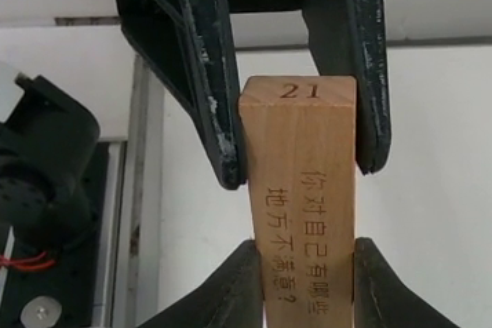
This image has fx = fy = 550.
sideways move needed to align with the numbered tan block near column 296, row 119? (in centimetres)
Left: 0.2 cm
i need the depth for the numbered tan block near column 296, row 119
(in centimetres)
Approximately 11.8 cm
